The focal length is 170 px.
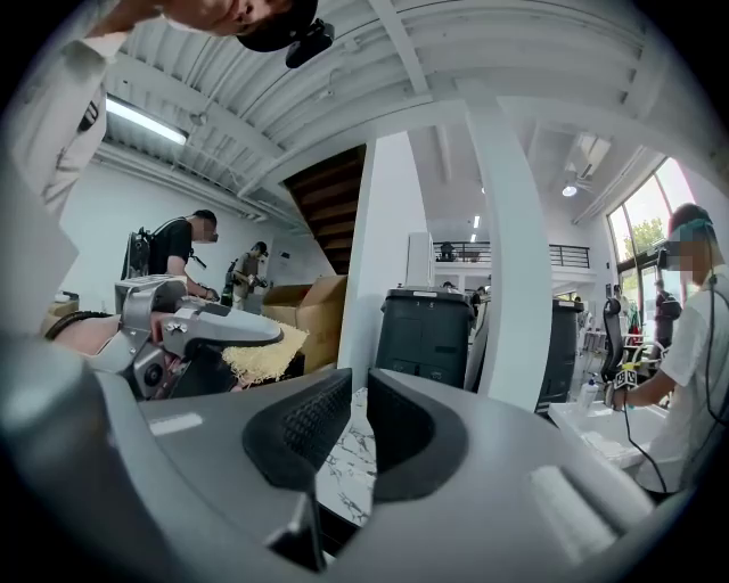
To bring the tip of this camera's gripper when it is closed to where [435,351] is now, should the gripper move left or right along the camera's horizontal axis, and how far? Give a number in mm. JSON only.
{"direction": "right", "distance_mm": 463}

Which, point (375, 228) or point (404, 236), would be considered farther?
point (404, 236)

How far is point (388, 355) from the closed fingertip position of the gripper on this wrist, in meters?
1.095

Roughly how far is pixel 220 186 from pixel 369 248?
3438mm

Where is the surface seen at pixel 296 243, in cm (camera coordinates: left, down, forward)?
(170.0, -116.4, 427.5)

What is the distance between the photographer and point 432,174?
4.375 m

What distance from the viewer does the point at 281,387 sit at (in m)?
0.076

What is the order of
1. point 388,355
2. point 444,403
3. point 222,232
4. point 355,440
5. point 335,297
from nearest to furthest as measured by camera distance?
point 444,403
point 355,440
point 388,355
point 335,297
point 222,232

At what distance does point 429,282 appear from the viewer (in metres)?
2.289

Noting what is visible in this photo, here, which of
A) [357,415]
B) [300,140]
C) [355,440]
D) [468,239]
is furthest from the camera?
[468,239]

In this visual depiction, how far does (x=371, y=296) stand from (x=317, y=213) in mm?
1997

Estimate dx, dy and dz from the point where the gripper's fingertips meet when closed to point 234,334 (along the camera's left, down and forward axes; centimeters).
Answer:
(11.4, -0.9, 3.2)

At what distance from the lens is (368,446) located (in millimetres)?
588

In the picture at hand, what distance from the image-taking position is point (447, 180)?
4447 millimetres

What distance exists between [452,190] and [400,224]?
4486 millimetres

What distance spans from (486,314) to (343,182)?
7.561 ft

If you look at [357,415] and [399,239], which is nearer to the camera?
[357,415]

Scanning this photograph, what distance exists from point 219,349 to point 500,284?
34.85 inches

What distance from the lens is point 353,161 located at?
5.944ft

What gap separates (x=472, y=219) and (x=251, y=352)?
6.988m

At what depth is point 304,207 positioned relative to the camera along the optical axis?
262.4cm

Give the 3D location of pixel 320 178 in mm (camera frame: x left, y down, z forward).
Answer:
(567, -1511, 2115)

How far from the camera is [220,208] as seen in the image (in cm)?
260.0

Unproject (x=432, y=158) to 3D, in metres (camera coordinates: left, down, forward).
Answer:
(-1.869, -3.419, 3.761)

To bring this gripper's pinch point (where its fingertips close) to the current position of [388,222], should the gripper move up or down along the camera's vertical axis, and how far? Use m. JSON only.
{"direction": "up", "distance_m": 0.710}

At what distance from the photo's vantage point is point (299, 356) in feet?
3.483

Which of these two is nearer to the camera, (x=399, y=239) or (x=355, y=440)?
(x=355, y=440)
